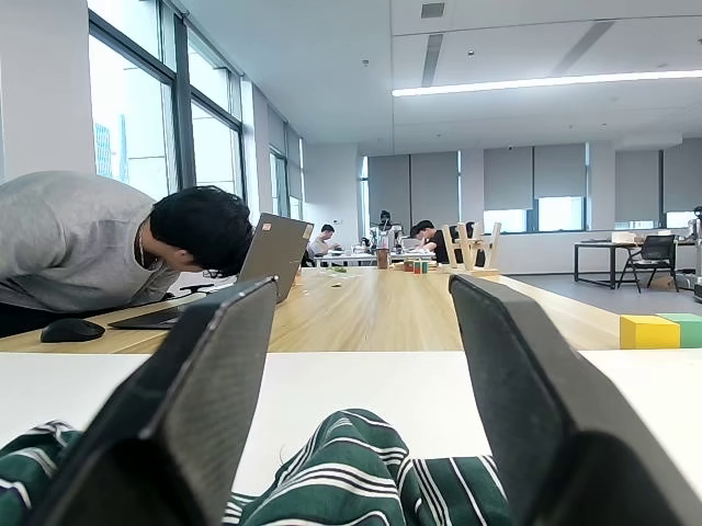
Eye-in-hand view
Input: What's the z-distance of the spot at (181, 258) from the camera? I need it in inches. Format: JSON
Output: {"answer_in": 30.6}
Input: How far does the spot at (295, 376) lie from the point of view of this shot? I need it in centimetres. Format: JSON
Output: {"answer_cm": 35.9}
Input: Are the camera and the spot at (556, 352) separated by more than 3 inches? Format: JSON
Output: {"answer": false}
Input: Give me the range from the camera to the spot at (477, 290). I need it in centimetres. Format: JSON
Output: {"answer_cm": 8.3}
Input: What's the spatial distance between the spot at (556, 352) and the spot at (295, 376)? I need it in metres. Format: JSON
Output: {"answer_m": 0.326}
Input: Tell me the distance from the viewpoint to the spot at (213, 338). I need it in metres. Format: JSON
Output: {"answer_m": 0.065}
